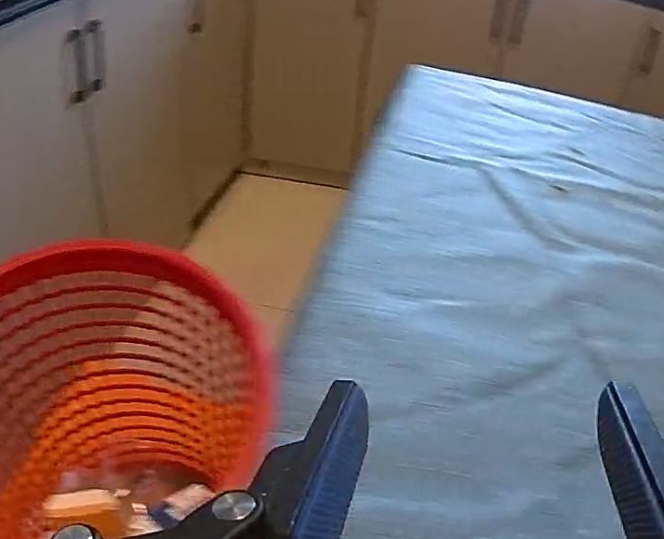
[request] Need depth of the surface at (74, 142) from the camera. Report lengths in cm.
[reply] Roughly 92.3 cm.
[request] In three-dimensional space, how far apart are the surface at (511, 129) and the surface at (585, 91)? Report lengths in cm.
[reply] It comes to 107.7 cm.
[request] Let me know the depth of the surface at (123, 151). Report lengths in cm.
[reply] The depth is 109.5 cm.
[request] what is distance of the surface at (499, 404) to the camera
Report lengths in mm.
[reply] 242 mm or so.
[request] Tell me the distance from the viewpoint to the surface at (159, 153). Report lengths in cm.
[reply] Roughly 125.4 cm from the viewpoint.
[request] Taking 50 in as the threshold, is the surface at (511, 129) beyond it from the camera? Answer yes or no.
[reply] no
